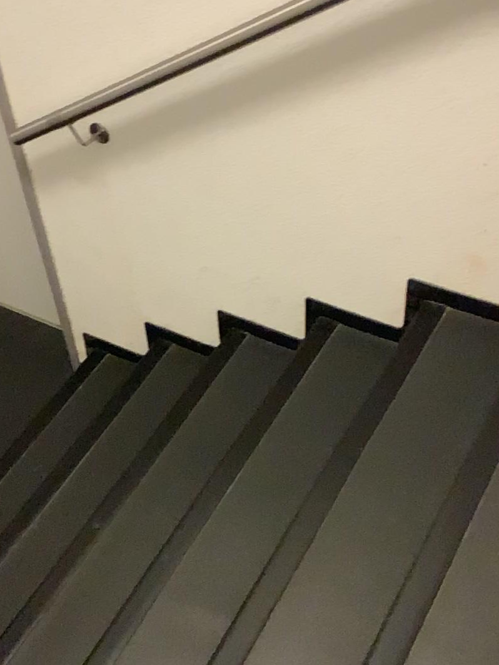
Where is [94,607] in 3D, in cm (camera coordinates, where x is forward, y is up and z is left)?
(218, -61, 34)

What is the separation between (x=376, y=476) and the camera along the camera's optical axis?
78.0 inches

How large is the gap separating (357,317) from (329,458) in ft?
1.57

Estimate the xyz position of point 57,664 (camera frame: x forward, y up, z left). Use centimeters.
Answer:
(208, -70, 40)

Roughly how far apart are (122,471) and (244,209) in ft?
2.45

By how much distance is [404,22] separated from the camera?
1.86 metres

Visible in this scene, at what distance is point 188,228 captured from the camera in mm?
2572

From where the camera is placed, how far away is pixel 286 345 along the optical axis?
264cm

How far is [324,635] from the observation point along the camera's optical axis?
1747 mm

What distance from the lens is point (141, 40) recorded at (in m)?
2.22

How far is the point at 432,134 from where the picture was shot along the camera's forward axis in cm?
200

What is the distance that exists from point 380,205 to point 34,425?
1436 millimetres

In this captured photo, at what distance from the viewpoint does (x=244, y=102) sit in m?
2.21

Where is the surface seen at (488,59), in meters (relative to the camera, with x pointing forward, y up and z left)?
(1.83, 0.50, -0.43)

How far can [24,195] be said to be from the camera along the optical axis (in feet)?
9.26
